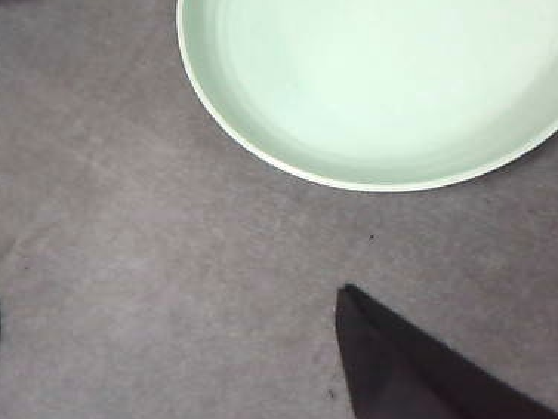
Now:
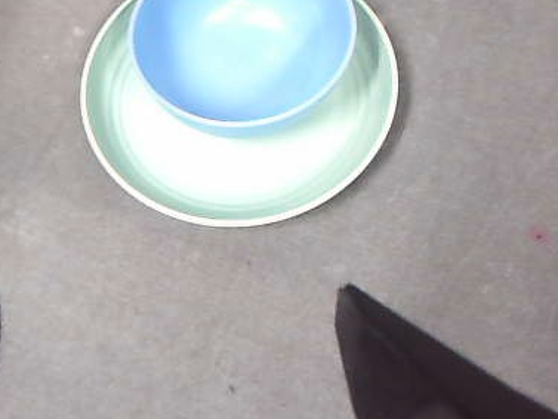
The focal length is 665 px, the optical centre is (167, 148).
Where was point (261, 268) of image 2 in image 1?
[387, 246]
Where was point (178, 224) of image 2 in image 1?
[284, 175]
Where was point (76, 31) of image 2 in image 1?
out of view
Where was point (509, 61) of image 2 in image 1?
out of view
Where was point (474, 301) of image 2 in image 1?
out of view
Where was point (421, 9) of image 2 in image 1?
out of view
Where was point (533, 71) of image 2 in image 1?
out of view
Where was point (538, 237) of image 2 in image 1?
out of view
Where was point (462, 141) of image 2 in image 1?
out of view
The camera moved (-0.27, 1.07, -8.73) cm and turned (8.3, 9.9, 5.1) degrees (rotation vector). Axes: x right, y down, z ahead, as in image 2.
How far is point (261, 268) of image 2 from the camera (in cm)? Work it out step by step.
Match in image 1: (387, 246)
Lens distortion: small
Without the rotation = (387, 246) rotated by (-8.3, -9.9, -5.1) degrees = (282, 326)
Disparity in y = 326 − 268 = 58 px
Pixels from centre = 326 − 148 = 178 px
Depth = (focal length × move down − pixels from centre × move ahead) ÷ disparity = (665 × 1.07 − 178 × (-8.73)) ÷ 58 = (711.55 − (-1553.94)) ÷ 58 = 2265.49 ÷ 58 = 39.1 cm
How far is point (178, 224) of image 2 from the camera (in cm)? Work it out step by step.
Match in image 1: (284, 175)
Lens distortion: small
Without the rotation = (284, 175) rotated by (-8.3, -9.9, -5.1) degrees = (175, 266)
Disparity in y = 266 − 224 = 42 px
Pixels from centre = 266 − 148 = 118 px
Depth = (focal length × move down − pixels from centre × move ahead) ÷ disparity = (665 × 1.07 − 118 × (-8.73)) ÷ 42 = (711.55 − (-1030.14)) ÷ 42 = 1741.69 ÷ 42 = 41.5 cm
